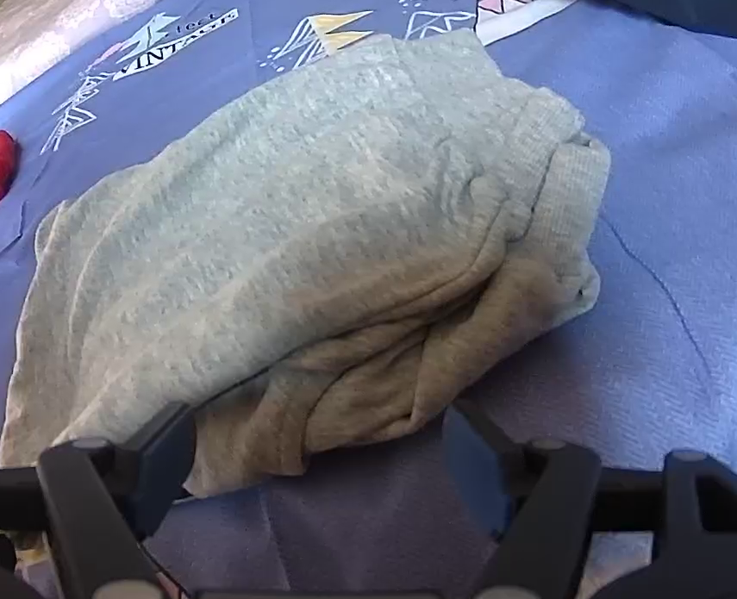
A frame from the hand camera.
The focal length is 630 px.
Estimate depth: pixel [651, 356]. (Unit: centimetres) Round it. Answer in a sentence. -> Pixel [651, 356] lies at roughly 19 centimetres from the camera.
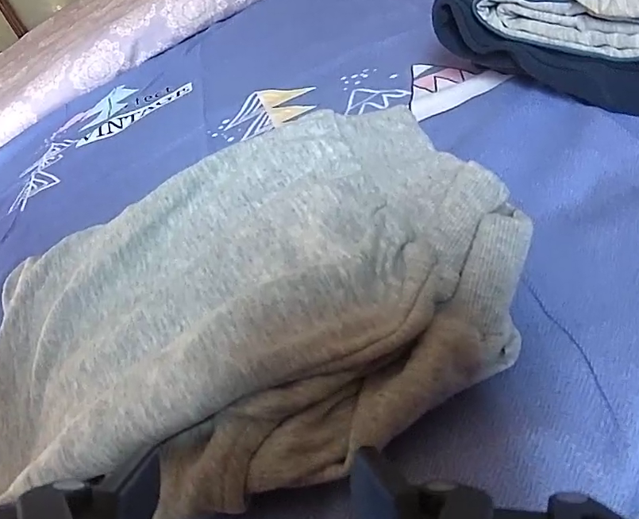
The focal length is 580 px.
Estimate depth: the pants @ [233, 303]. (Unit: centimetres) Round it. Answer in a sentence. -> The pants @ [233, 303] lies at roughly 21 centimetres from the camera.
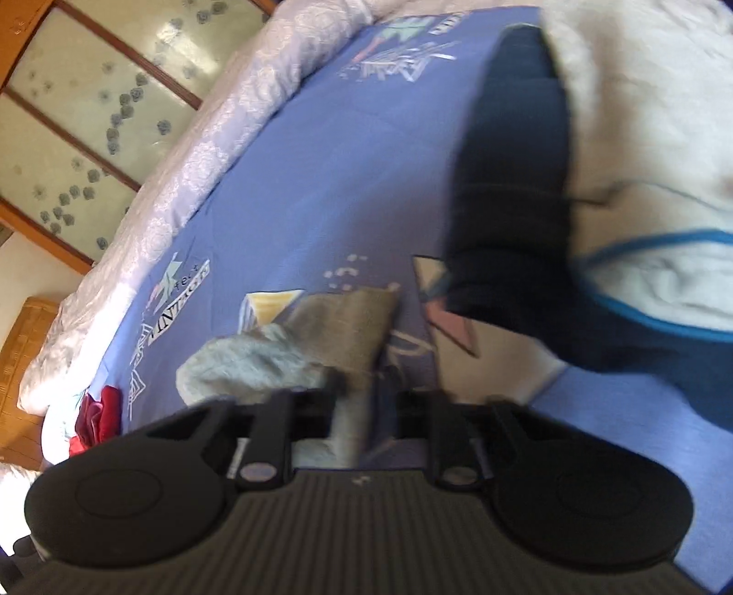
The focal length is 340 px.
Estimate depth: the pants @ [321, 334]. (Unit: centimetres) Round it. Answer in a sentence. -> The pants @ [321, 334] lies at roughly 16 centimetres from the camera.
